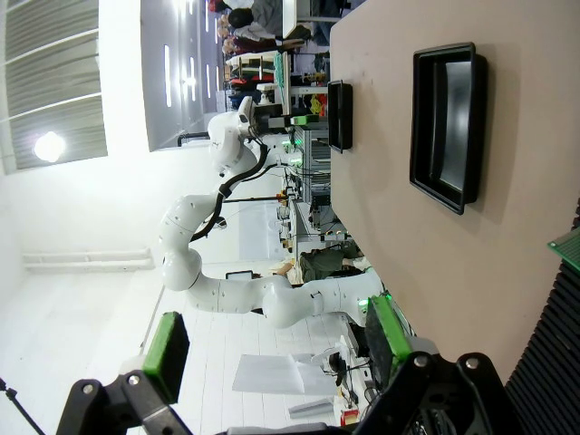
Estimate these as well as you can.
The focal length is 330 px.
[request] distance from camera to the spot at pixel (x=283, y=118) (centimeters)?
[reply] approx. 88.3 centimeters
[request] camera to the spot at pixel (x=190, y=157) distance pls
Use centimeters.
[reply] approx. 419.3 centimeters
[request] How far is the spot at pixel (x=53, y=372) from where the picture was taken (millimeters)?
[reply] approx. 2422 millimeters
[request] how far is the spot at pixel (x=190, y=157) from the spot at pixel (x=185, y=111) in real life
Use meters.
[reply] approx. 1.940 meters
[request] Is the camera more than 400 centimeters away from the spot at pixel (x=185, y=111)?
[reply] yes
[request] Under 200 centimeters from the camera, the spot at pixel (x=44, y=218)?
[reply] no
